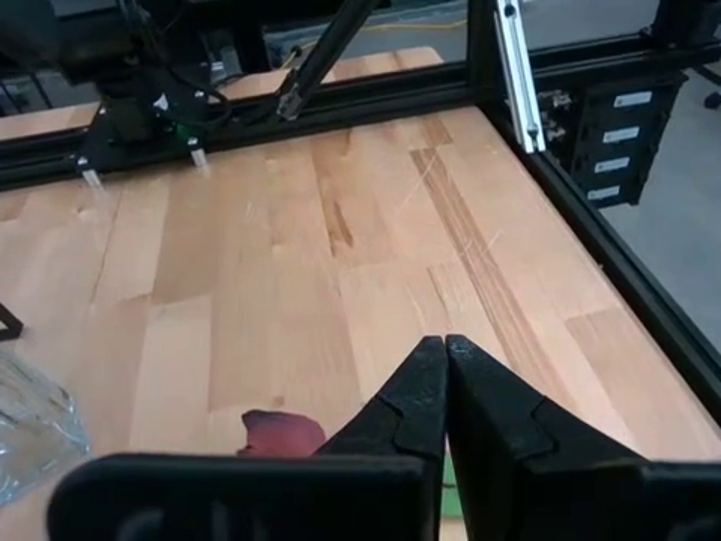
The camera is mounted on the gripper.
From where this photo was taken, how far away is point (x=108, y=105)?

476 mm

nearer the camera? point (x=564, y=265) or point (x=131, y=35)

point (x=564, y=265)

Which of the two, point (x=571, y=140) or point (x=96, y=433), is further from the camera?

point (x=571, y=140)

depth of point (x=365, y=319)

341 mm

